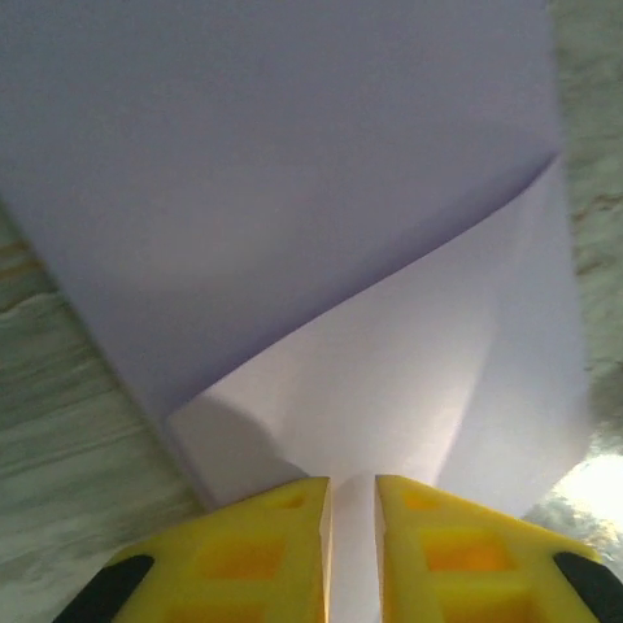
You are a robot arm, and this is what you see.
claw alignment to the paper at (312, 195) (centimeters; positive means right and up):
[-0.7, +5.3]
